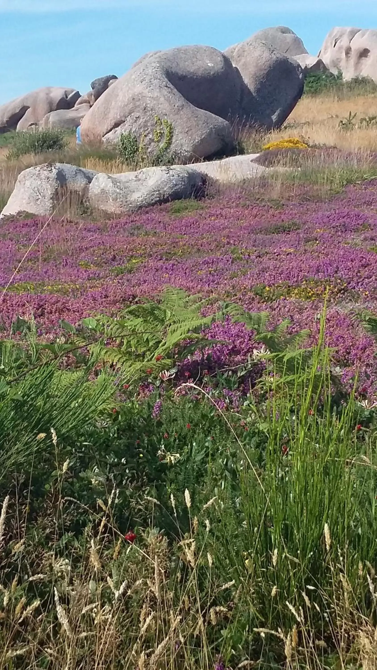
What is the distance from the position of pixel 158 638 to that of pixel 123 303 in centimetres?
524

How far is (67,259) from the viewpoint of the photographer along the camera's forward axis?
999 cm

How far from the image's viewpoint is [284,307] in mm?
6988

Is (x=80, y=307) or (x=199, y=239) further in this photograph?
(x=199, y=239)

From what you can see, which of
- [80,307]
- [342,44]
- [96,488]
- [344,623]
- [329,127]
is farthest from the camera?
[342,44]

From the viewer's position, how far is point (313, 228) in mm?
11070

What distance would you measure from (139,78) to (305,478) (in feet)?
65.8

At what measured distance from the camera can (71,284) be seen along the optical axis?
8320 millimetres

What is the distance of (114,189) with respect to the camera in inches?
546

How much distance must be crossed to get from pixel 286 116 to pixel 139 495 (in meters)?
25.3

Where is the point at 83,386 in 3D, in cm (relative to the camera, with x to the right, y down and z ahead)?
(-62, 31, 368)

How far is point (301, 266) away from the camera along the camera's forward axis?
8.53 m

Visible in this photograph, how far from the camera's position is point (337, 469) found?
2494mm

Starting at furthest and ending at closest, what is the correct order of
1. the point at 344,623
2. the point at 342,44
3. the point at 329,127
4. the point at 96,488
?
1. the point at 342,44
2. the point at 329,127
3. the point at 96,488
4. the point at 344,623

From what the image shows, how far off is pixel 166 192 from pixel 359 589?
1256cm

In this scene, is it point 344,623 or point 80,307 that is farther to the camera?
point 80,307

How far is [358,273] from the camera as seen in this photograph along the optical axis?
814 centimetres

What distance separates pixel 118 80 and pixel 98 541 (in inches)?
826

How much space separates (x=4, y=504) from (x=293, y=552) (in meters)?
1.13

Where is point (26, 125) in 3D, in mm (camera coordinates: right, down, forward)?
(-13730, -17791, 53062)

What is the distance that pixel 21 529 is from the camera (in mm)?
2846

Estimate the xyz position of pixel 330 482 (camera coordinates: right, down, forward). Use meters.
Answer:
(0.57, 0.59, 2.50)

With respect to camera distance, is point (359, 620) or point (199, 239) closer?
point (359, 620)
